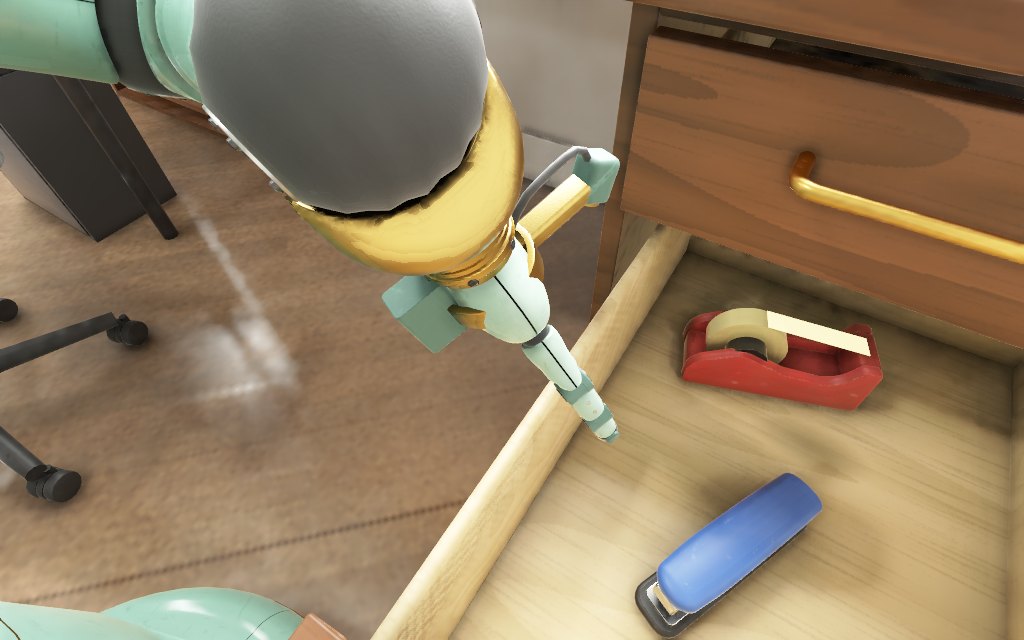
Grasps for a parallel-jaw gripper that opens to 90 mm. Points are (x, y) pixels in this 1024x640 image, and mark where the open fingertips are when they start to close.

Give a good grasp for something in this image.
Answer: [[703, 510], [768, 583]]

